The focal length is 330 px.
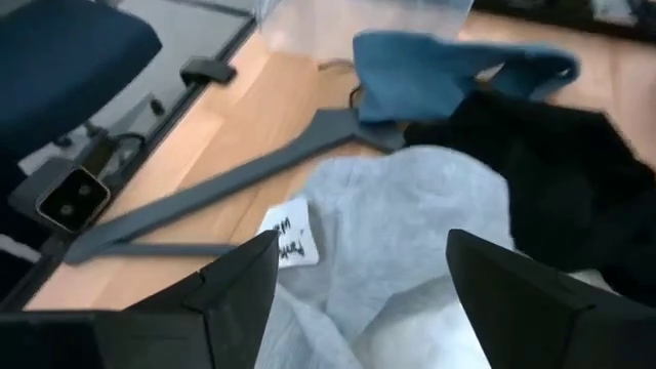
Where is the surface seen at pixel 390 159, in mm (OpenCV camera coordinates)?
(32, -14, 173)

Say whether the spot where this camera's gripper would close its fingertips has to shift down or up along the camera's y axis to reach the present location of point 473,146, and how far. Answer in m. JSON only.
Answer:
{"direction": "up", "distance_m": 0.051}

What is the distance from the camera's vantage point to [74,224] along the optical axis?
257 millimetres

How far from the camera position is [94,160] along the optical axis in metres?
0.272

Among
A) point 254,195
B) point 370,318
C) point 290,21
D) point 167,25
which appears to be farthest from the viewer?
point 167,25

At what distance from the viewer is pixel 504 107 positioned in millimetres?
257

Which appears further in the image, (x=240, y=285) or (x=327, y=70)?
(x=327, y=70)

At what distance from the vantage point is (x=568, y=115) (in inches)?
9.76

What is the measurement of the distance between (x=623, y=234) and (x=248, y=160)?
0.953 feet

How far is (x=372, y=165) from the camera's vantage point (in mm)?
177

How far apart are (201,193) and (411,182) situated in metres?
0.201

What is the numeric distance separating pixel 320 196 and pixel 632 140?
348mm

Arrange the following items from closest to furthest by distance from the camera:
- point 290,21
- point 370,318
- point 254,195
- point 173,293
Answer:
1. point 173,293
2. point 370,318
3. point 254,195
4. point 290,21

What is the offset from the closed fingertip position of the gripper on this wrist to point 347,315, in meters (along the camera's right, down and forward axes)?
(-0.002, 0.036, 0.031)

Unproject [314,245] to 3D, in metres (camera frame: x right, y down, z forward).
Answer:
(-0.007, 0.029, 0.165)

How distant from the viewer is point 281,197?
292mm

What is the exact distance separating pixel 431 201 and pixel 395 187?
1.9cm

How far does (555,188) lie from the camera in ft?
0.739

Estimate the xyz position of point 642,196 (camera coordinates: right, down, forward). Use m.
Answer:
(0.218, 0.007, 0.227)

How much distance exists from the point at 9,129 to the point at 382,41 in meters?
0.882

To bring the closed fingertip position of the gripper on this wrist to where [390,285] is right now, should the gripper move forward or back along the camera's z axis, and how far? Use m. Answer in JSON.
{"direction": "forward", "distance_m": 0.029}

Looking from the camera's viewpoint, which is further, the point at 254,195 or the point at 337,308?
the point at 254,195

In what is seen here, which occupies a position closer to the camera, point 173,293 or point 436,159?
point 173,293

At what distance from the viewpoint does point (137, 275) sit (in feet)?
0.829

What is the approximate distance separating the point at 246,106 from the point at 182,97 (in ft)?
0.244

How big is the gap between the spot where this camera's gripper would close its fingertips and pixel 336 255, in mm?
44

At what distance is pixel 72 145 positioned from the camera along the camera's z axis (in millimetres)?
1194
